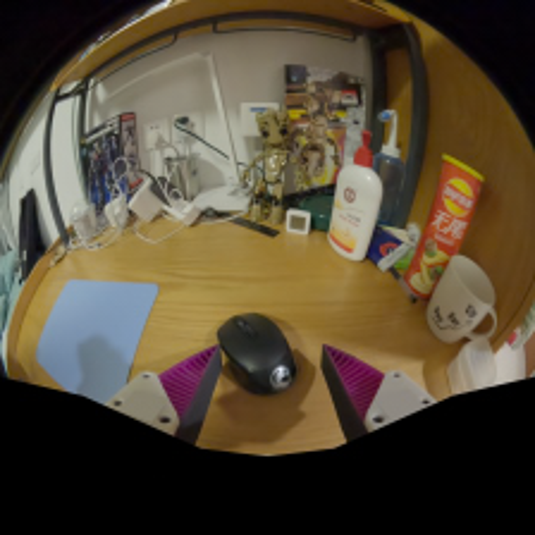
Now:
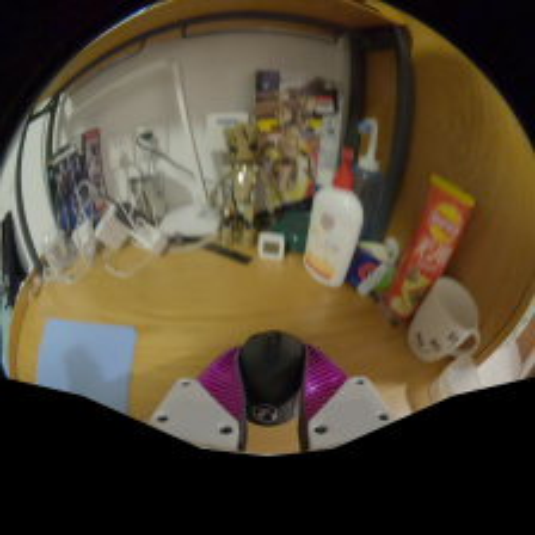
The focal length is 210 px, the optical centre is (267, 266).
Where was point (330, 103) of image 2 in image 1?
[354, 96]
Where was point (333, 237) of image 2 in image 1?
[354, 209]
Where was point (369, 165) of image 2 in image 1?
[390, 153]
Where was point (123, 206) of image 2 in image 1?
[158, 180]
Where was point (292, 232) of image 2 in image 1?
[318, 213]
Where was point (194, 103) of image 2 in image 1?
[228, 93]
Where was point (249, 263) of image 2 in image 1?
[276, 236]
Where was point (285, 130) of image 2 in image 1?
[313, 119]
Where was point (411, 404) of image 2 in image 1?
[428, 383]
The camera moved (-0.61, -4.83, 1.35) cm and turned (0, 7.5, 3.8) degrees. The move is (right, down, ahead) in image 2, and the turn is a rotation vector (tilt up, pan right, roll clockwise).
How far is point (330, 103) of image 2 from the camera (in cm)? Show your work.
Same point in image 1: (354, 96)
Lens distortion: too large to triangulate
Estimated depth ≈ 32.6 cm
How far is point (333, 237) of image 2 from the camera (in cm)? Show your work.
Same point in image 1: (354, 209)
Lens distortion: too large to triangulate
Estimated depth ≈ 27.2 cm
